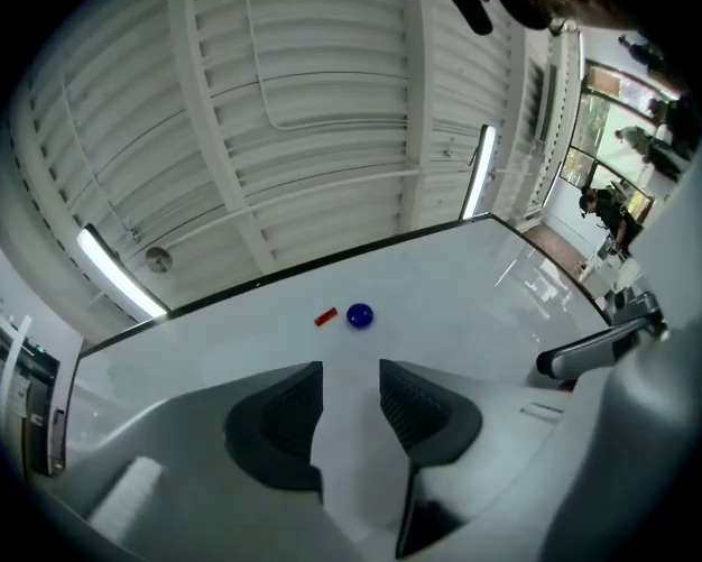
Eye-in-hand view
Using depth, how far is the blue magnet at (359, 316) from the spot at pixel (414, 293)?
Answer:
About 77 mm.
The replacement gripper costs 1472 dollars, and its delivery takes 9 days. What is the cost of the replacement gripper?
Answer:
The replacement gripper costs 1472 dollars.
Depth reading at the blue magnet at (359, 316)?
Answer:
About 171 mm.
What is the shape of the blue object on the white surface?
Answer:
The blue object is round.
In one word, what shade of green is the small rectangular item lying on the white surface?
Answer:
Red
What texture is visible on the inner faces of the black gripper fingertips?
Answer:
Ridged, with fine grooves
